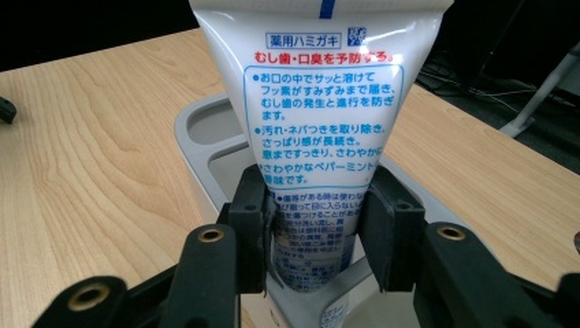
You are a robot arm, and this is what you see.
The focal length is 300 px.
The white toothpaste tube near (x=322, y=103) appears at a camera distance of 7 centimeters.
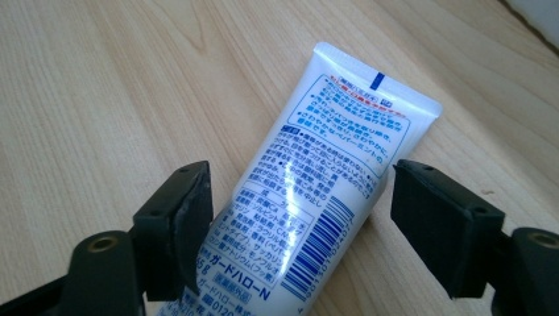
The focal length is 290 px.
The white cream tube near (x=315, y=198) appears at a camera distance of 9 centimeters.
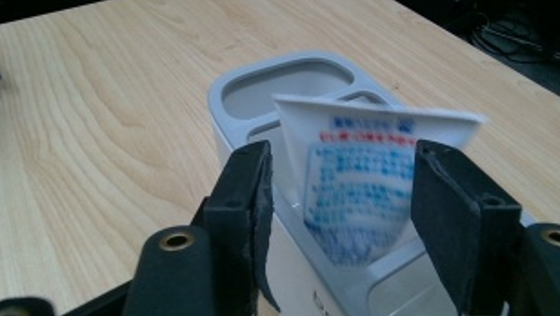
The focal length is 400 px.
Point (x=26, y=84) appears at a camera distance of 36 centimeters.
